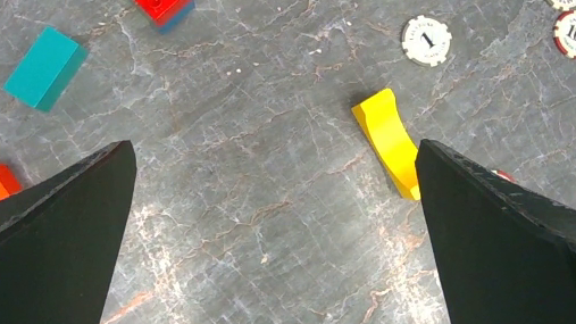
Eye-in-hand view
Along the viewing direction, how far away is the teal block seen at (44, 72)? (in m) 0.316 m
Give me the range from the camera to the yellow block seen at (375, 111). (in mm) 340 mm
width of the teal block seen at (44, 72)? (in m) 0.031 m
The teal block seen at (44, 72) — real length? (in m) 0.049 m
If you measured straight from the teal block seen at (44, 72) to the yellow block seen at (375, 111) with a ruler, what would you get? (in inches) 8.7 in
